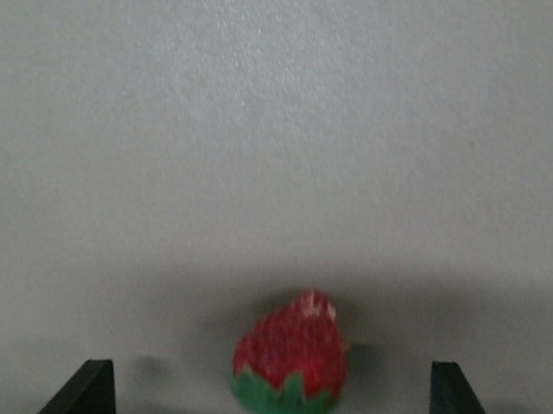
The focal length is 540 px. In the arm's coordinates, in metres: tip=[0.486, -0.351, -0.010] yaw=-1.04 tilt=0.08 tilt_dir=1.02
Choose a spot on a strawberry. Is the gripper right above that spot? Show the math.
Strawberry: at (290, 362)
Spot straight below the gripper: (274, 373)
Gap right in the image ≈ 0.008 m
Gap up in the image ≈ 0.013 m
Image right, in the arm's axes = (cos(yaw), sin(yaw)) = (cos(-1.04), sin(-1.04)) = (0.506, -0.862)
Image up, in the arm's axes = (-sin(yaw), cos(yaw)) = (0.862, 0.506)
Move = gap right × image right + gap up × image up = 0.008 × (0.506, -0.862) + 0.013 × (0.862, 0.506) = (0.015, 0.000) m
Goal = tip + move = (0.486, -0.351) + (0.015, 0.000) = (0.501, -0.351) m
Length of the move = √(0.015² + 0.000²) = 0.015 m
Lined up (within 0.02 m)? 0.015 < 0.02, so yes
